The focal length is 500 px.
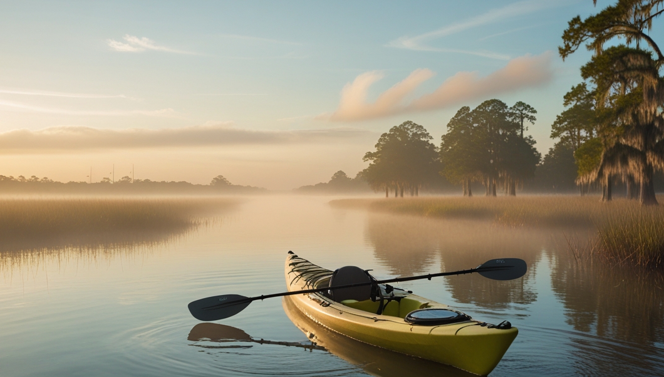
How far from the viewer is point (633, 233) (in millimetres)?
13010

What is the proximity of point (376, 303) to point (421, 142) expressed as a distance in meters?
59.3

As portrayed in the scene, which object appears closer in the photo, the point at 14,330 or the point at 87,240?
the point at 14,330

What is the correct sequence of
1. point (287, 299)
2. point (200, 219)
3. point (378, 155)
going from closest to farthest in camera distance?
point (287, 299)
point (200, 219)
point (378, 155)

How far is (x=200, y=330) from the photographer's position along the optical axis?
8.54 m

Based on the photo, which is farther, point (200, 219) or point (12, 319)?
point (200, 219)

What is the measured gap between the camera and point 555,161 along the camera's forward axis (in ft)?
263

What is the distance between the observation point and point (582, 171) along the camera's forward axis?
2904 cm

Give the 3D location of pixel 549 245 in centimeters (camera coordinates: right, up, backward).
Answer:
(835, -218, -1929)

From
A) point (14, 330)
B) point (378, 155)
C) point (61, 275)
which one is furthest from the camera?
point (378, 155)

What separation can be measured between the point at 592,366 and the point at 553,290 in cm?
522

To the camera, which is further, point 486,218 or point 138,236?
point 486,218

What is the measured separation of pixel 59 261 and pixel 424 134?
56040 millimetres

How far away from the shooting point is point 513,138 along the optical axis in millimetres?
50901

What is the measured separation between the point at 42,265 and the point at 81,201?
16.2 m

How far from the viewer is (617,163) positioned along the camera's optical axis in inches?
989

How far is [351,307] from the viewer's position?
831cm

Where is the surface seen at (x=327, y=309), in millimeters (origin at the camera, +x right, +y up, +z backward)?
(-68, -2006, -8307)

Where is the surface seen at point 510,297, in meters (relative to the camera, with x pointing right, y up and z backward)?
(3.83, -2.34, -10.75)

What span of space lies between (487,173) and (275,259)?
38.0 meters

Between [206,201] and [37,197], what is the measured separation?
1271 inches

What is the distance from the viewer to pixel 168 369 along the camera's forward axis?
21.6 feet

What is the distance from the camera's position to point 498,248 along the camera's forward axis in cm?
1814
